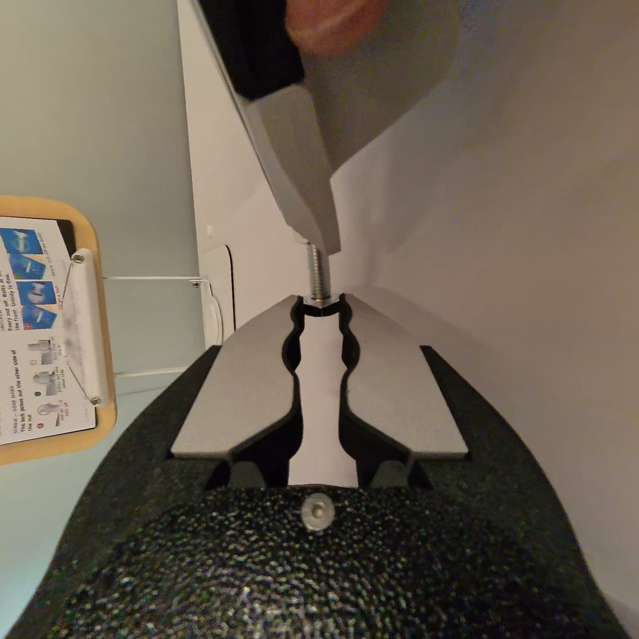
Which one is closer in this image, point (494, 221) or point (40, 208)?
point (494, 221)

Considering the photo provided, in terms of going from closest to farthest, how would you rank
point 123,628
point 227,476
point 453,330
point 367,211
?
point 123,628, point 227,476, point 453,330, point 367,211

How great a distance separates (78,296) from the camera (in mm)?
364

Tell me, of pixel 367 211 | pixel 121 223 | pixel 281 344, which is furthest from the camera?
pixel 121 223

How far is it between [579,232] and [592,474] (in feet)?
0.242

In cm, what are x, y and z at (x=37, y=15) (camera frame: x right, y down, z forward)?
(-39.7, -43.0, 40.2)

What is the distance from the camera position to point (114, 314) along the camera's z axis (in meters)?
0.460

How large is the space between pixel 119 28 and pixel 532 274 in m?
0.696

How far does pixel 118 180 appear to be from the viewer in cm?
45.8

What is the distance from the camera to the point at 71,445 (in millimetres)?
379

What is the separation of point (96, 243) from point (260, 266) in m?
0.258

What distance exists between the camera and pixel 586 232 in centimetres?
8.2

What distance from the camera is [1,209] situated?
0.331 metres

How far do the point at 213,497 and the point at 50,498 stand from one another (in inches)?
23.26

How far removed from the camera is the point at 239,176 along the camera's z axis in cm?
31.1

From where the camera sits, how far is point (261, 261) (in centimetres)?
28.0

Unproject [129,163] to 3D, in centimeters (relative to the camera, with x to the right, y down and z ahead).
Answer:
(-31.4, -25.7, 46.6)

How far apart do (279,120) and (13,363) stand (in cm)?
48.2

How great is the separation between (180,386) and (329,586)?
0.061m

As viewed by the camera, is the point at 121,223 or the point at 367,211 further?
the point at 121,223

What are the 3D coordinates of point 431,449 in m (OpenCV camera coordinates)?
(0.026, 0.030, 0.064)

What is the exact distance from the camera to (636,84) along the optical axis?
73 millimetres

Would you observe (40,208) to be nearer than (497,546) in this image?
No
